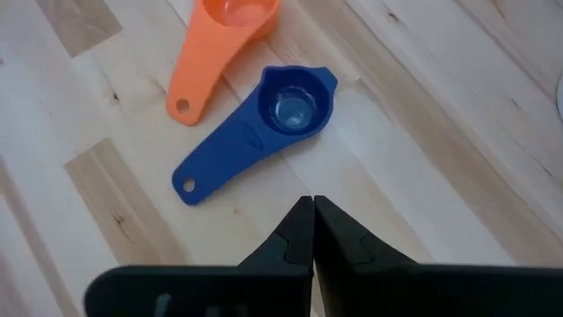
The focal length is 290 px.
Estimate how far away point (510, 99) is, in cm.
22.1
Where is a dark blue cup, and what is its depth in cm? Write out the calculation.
Pixel: (263, 128)
Opposite edges: (175, 169), (332, 76)
Apparent size = sqrt((332 - 175)^2 + (169 - 76)^2) = 182 px
Actual size: about 12.7 cm
Depth = focal length * actual size / apparent size = 290 * 12.7 / 182 = 20.2 cm
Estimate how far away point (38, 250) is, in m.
0.191
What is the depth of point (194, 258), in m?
0.192
